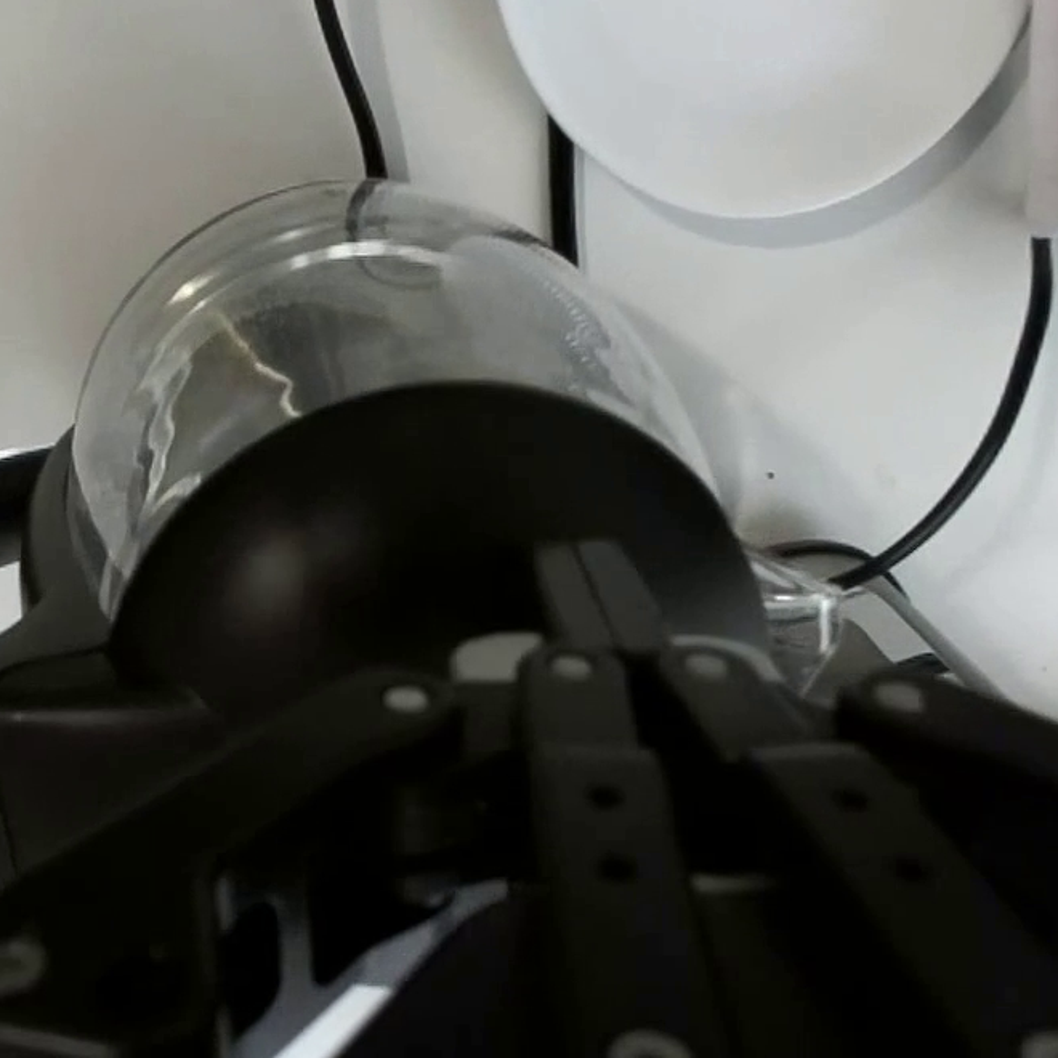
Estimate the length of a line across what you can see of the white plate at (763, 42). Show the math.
Actual size ≈ 15.3 cm
Opposite edges: (521, 61), (1002, 61)
Size in the image = 1002 - 521 = 481 px
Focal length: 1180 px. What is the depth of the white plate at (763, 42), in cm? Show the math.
Distance = focal length × actual size / size in the image = 1180 × 15.3 / 481 = 37.5 cm
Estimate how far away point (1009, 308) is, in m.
0.410
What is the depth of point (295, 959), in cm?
10.6
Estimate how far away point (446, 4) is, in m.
0.354
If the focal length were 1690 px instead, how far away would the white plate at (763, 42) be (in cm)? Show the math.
Distance = focal length × actual size / size in the image = 1690 × 15.3 / 481 = 53.8 cm
